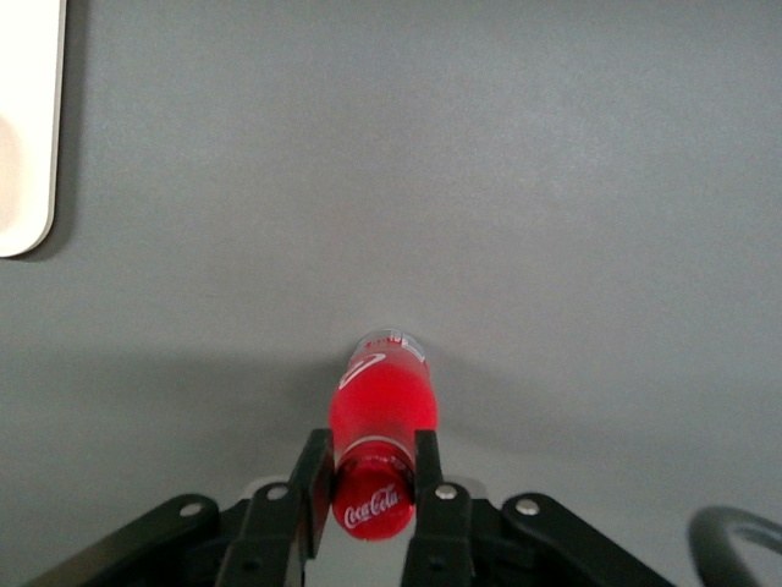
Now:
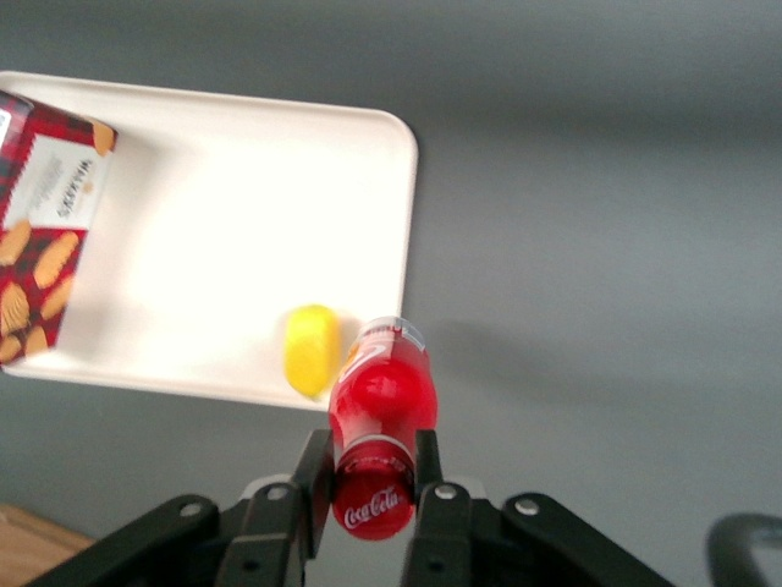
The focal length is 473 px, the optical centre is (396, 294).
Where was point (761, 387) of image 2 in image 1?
[567, 239]
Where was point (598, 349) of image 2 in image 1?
[341, 176]
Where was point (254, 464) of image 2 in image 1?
out of view
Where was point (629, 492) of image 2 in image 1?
hidden
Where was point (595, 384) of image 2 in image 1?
[339, 227]
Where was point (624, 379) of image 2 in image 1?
[380, 222]
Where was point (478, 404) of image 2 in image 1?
[181, 250]
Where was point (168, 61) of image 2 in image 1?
out of view
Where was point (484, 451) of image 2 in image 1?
[191, 319]
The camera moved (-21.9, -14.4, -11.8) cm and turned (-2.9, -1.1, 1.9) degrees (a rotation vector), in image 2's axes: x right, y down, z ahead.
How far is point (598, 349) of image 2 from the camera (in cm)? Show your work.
Match in image 1: (341, 176)
Lens distortion: small
Corrected for the turn = (341, 176) rotated by (2.9, 1.1, -1.9) degrees = (345, 152)
Disparity in x = 345 − 598 = -253 px
Pixels from centre = 345 − 396 = -51 px
Depth = (focal length × move right − pixels from centre × move ahead) ÷ disparity = (473 × (-21.9) − (-51) × (-11.8)) ÷ (-253) = (-10358.7 − 601.8) ÷ (-253) = -10960.5 ÷ (-253) = 43.3 cm
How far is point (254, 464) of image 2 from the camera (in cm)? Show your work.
Match in image 1: out of view, so can't triangulate
Depth by eye ≈ 45.2 cm
